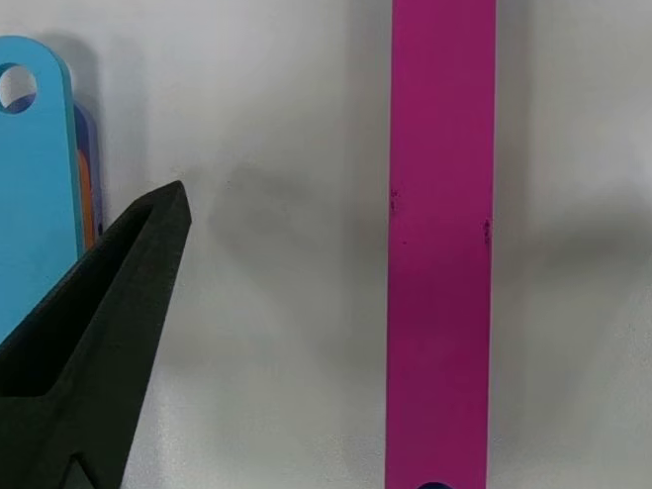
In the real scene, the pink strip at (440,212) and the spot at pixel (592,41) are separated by 4.8 centimeters, point to point.
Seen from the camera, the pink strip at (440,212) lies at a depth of 11.9 centimeters.
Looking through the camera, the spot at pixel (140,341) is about 10.7 centimeters away.
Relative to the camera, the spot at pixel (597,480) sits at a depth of 12.8 centimeters.
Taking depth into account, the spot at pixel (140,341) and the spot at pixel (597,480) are 9.3 centimeters apart.
